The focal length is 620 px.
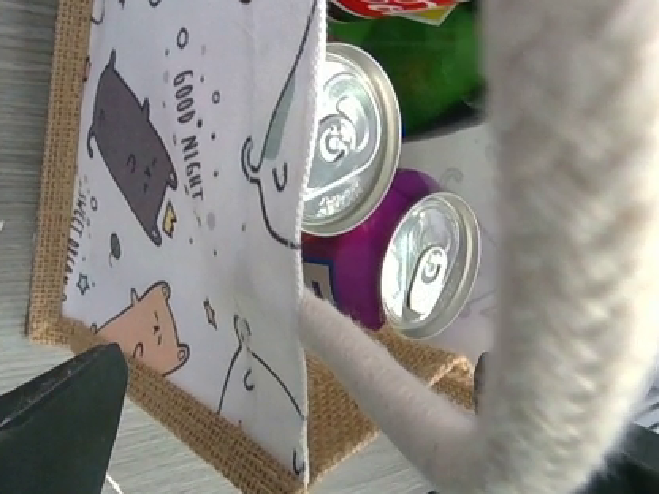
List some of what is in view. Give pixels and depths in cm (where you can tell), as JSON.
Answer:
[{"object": "printed bag", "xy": [181, 146], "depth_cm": 16.4}, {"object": "cream handle", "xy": [577, 225]}]

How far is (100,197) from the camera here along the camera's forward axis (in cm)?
22.1

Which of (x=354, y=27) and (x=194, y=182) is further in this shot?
(x=354, y=27)

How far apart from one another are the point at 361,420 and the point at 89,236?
135 millimetres

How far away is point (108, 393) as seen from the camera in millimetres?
134

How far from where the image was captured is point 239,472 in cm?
14.9

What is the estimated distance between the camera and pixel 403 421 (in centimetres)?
9.0

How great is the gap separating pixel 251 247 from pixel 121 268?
0.095 metres

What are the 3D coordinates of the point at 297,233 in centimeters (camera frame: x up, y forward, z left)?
(0.3, 12.6, 0.7)

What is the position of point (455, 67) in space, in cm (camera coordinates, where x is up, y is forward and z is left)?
(5.6, 19.8, -3.9)

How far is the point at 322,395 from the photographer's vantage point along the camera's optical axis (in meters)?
0.164

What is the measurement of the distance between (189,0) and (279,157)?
5.6cm

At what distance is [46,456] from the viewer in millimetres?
100

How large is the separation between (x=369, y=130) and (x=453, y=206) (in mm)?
53

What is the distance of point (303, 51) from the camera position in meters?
0.124

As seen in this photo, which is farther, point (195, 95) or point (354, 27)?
point (354, 27)

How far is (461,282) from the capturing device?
0.772 feet

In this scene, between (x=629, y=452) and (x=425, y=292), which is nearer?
(x=629, y=452)
